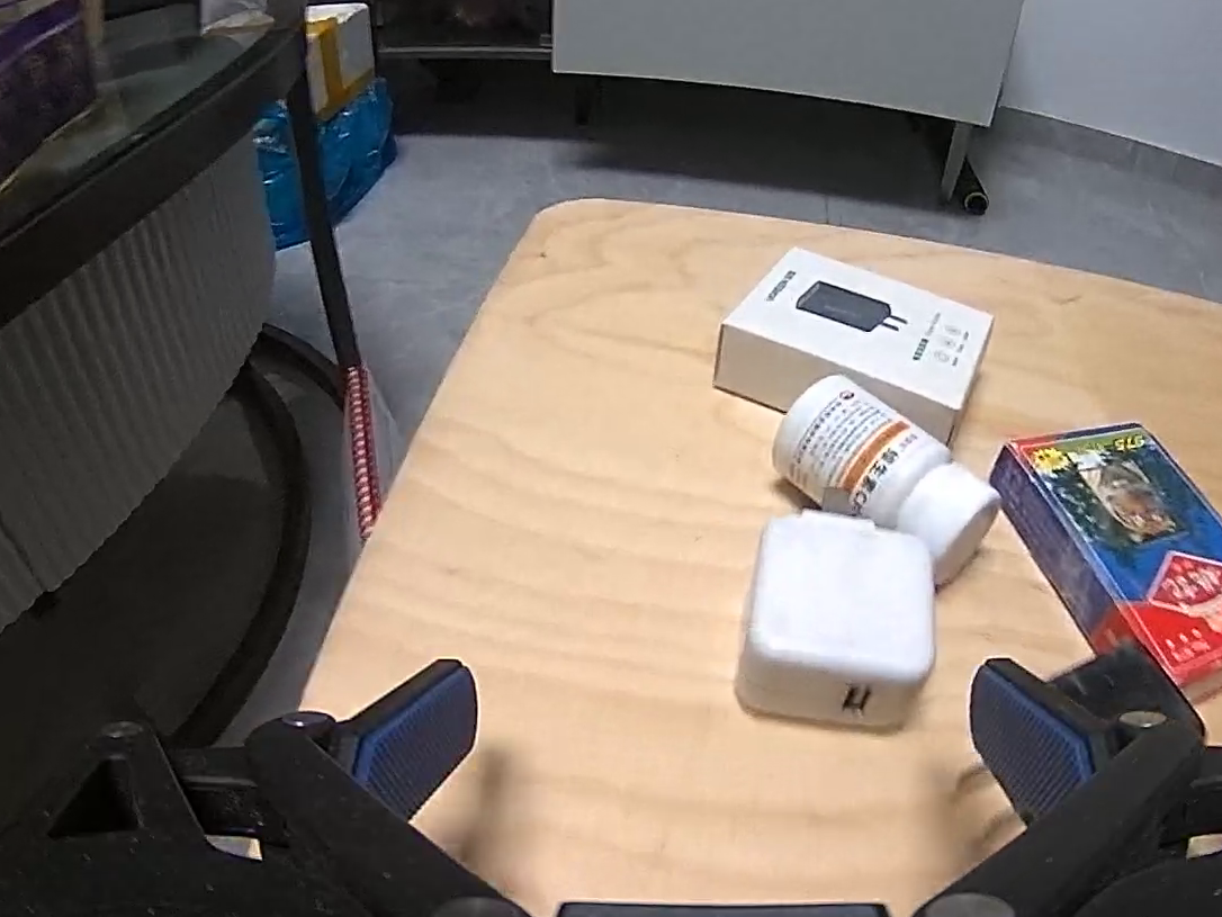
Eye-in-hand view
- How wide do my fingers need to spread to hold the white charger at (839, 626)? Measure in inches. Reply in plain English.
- Looks like 1.6 inches.
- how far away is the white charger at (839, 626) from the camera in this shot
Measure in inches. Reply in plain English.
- It's roughly 6.7 inches from the lens.
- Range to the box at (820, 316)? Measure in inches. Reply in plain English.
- I'd estimate 9.9 inches.
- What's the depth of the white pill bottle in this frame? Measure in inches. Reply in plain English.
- About 8.2 inches from the camera.
